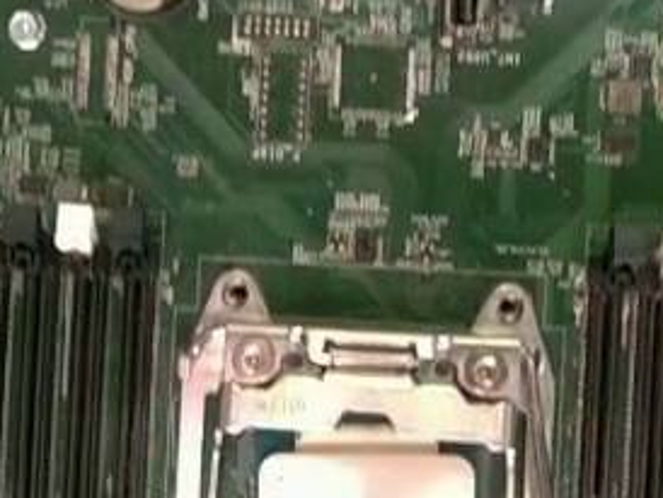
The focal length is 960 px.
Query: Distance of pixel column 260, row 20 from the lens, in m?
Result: Roughly 0.196 m from the viewpoint.
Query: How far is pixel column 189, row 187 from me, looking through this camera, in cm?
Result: 19.7 cm, roughly.
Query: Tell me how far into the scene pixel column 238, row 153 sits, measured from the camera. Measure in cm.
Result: Approximately 19.7 cm.
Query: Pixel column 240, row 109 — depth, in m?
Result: About 0.197 m from the camera.
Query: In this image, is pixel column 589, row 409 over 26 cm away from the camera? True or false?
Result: false
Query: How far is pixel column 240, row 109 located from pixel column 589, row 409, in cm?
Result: roughly 9.3 cm
